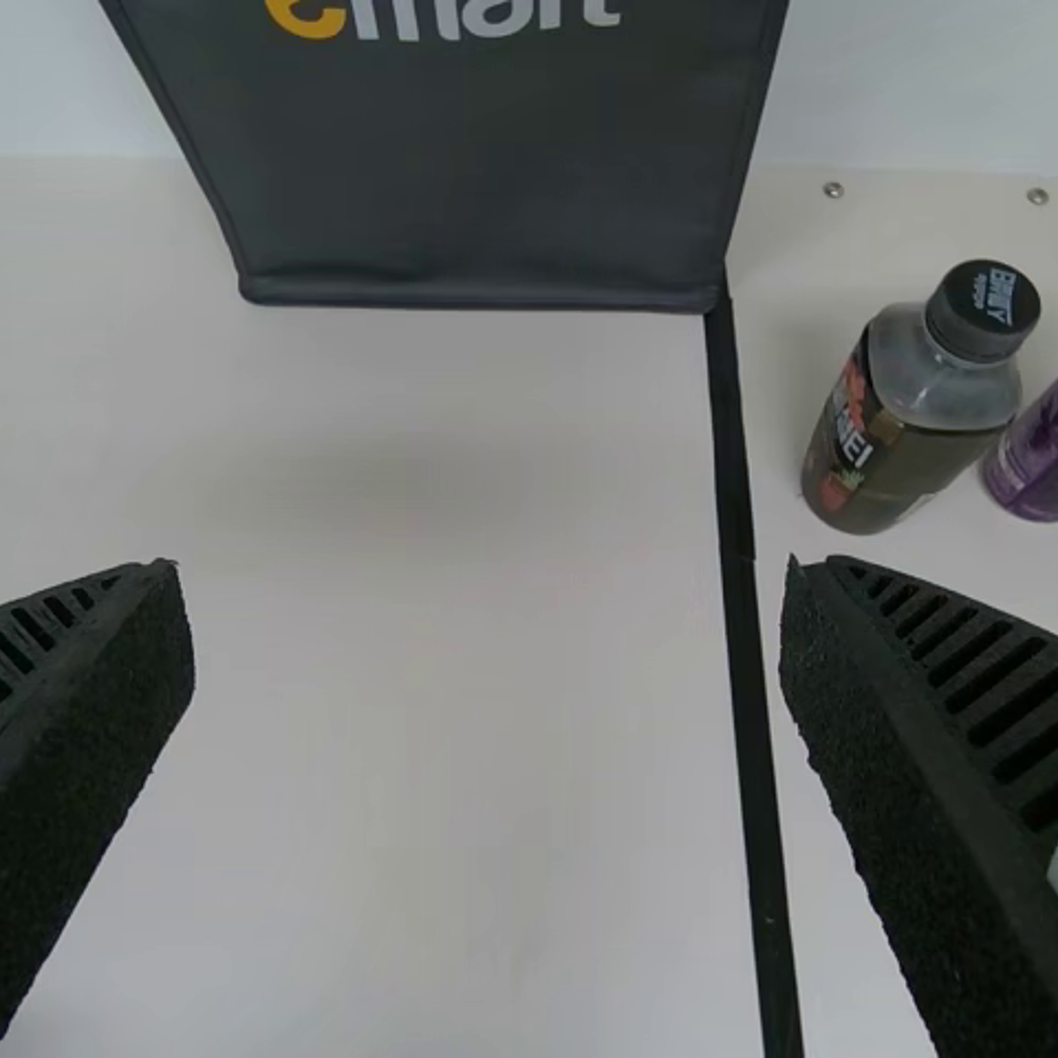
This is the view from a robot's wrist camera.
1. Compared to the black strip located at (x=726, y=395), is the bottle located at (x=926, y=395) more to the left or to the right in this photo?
Right.
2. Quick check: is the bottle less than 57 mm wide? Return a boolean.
False
